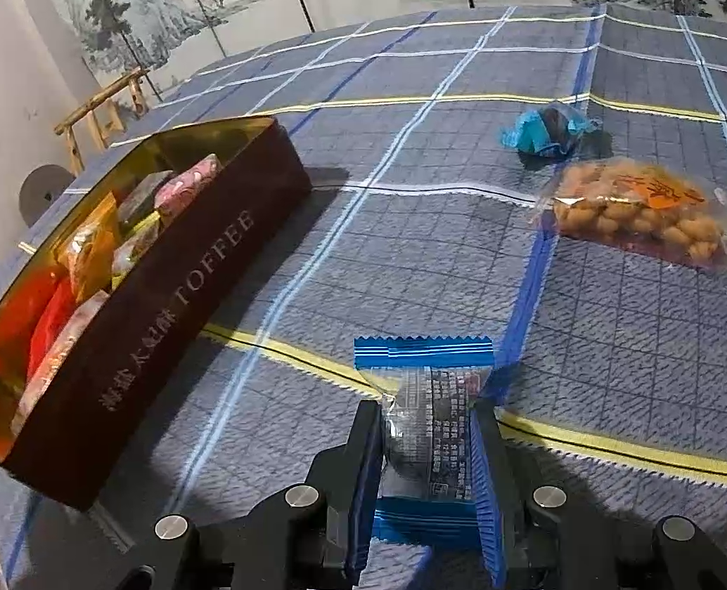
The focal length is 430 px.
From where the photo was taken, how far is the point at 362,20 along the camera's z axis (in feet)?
3.419

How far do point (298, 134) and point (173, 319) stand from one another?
0.189 meters

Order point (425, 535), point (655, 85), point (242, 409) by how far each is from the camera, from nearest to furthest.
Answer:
1. point (425, 535)
2. point (242, 409)
3. point (655, 85)

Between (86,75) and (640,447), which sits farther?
(86,75)

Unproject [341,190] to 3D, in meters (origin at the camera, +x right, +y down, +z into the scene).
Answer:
(-0.014, -0.060, 0.246)

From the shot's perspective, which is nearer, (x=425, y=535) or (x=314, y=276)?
(x=425, y=535)

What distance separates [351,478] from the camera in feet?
0.274

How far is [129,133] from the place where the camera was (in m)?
0.600

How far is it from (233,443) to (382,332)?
7.5 cm

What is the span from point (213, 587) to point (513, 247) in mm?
163

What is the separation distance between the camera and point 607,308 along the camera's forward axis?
0.141 metres

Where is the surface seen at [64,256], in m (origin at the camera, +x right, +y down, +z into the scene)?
(-0.226, -0.029, 0.267)

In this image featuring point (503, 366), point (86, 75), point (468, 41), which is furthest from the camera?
point (86, 75)

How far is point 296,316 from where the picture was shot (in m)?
0.191

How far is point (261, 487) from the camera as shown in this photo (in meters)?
0.143

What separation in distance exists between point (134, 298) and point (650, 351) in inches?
8.19

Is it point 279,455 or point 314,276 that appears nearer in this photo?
point 279,455

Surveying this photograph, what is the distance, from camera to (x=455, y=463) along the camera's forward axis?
10.7 centimetres

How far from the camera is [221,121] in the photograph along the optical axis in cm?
26.1

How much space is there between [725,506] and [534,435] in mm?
68

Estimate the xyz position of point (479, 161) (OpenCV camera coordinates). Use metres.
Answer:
(0.062, -0.073, 0.221)

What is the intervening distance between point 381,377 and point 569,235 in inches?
4.08

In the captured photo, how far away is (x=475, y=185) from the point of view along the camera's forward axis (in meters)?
0.207
